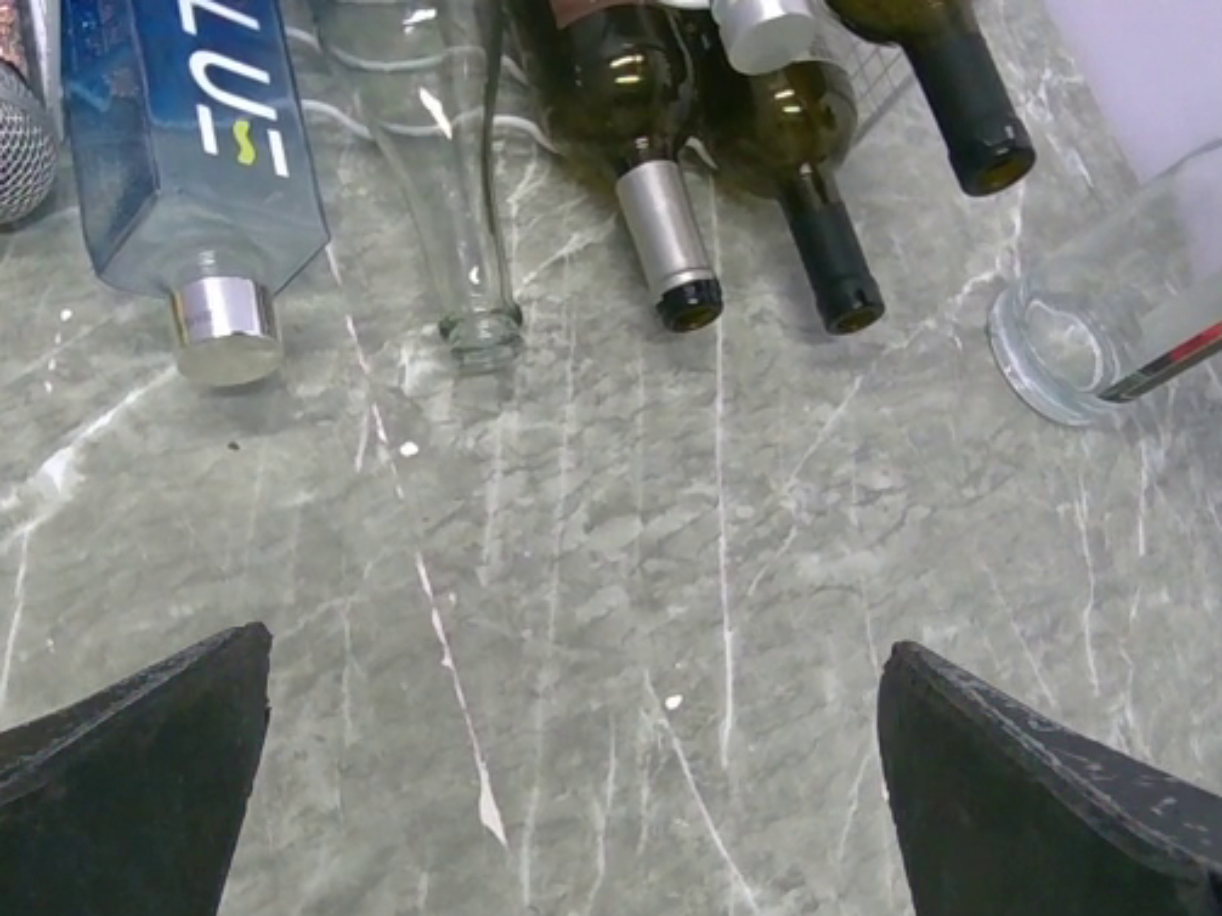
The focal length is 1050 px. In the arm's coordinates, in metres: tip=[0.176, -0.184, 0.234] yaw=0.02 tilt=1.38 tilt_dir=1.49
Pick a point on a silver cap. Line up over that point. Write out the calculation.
Silver cap: at (227, 329)
Going straight down, the gripper lands at: (265, 870)
Offset right in the image ≈ -0.047 m
Offset up in the image ≈ 0.151 m
Image right, in the arm's axes = (cos(yaw), sin(yaw)) = (cos(0.02), sin(0.02)) = (1.000, 0.020)
Image up, in the arm's axes = (-sin(yaw), cos(yaw)) = (-0.020, 1.000)
Move = offset right * image right + offset up * image up = -0.047 * (1.000, 0.020) + 0.151 * (-0.020, 1.000) = (-0.050, 0.150) m
Target = tip + move = (0.176, -0.184) + (-0.050, 0.150) = (0.126, -0.034) m
Distance to move = sqrt((-0.050)^2 + 0.150^2) = 0.158 m
Lined up before the move (within 0.02 m)? 0.158 >= 0.02, so no
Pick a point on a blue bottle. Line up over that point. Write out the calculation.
Blue bottle: at (205, 232)
Going straight down, the gripper lands at: (265, 870)
Offset right in the image ≈ -0.060 m
Offset up in the image ≈ 0.177 m
Image right, in the arm's axes = (cos(yaw), sin(yaw)) = (cos(0.02), sin(0.02)) = (1.000, 0.020)
Image up, in the arm's axes = (-sin(yaw), cos(yaw)) = (-0.020, 1.000)
Move = offset right * image right + offset up * image up = -0.060 * (1.000, 0.020) + 0.177 * (-0.020, 1.000) = (-0.064, 0.176) m
Target = tip + move = (0.176, -0.184) + (-0.064, 0.176) = (0.112, -0.008) m
Distance to move = sqrt((-0.064)^2 + 0.176^2) = 0.187 m
Lined up before the move (within 0.02 m)? 0.187 >= 0.02, so no
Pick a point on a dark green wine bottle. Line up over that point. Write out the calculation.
Dark green wine bottle: at (606, 52)
Going straight down, the gripper lands at: (265, 870)
Offset right in the image ≈ 0.074 m
Offset up in the image ≈ 0.329 m
Image right, in the arm's axes = (cos(yaw), sin(yaw)) = (cos(0.02), sin(0.02)) = (1.000, 0.020)
Image up, in the arm's axes = (-sin(yaw), cos(yaw)) = (-0.020, 1.000)
Move = offset right * image right + offset up * image up = 0.074 * (1.000, 0.020) + 0.329 * (-0.020, 1.000) = (0.067, 0.330) m
Target = tip + move = (0.176, -0.184) + (0.067, 0.330) = (0.243, 0.146) m
Distance to move = sqrt(0.067^2 + 0.330^2) = 0.337 m
Lined up before the move (within 0.02 m)? 0.337 >= 0.02, so no
